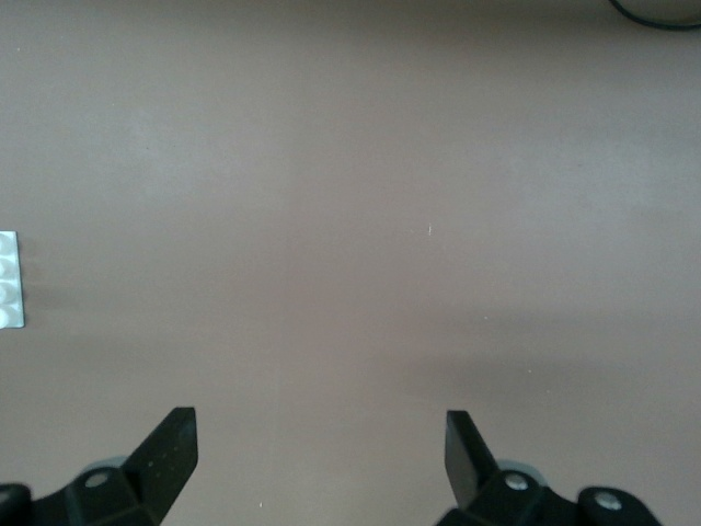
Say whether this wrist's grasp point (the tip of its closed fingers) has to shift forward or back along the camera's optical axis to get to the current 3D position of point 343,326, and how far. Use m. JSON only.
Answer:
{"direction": "forward", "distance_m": 0.412}

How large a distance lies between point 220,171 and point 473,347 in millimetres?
414

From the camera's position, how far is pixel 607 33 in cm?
54.4

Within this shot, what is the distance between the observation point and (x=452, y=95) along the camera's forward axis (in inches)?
21.56

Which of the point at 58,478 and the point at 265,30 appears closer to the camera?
the point at 265,30

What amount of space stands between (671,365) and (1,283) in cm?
91.9

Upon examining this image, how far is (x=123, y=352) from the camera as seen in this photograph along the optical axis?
0.571 meters

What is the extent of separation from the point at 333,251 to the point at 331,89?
0.209 m

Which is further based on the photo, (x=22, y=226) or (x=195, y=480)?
(x=195, y=480)

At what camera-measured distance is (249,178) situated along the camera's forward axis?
1.808 ft

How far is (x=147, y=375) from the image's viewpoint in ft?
1.888

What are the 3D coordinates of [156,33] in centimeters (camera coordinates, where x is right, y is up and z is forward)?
(-24.8, 29.1, 52.8)

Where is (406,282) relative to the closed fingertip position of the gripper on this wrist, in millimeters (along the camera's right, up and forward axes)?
(83, 36, 408)

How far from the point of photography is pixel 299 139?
548 mm

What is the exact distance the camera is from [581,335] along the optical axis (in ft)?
1.926

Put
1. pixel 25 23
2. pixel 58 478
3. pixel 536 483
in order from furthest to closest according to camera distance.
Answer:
1. pixel 58 478
2. pixel 25 23
3. pixel 536 483

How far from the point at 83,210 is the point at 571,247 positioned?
65.1cm

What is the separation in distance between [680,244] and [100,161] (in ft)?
2.577

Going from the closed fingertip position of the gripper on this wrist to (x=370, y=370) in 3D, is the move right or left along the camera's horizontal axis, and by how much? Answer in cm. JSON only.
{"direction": "right", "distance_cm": 3.5}

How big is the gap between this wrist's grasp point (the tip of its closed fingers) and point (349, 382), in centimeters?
43.3

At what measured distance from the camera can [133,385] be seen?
1.891 feet

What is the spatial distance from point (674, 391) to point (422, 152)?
0.494 meters

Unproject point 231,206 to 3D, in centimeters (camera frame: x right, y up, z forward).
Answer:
(-15.9, 7.6, 55.5)

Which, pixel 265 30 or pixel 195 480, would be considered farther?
pixel 195 480

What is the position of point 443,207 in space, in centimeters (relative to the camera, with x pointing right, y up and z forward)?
(11.9, 7.6, 56.3)

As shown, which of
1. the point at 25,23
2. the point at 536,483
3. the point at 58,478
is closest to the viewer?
the point at 536,483

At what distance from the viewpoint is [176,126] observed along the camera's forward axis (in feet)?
1.777
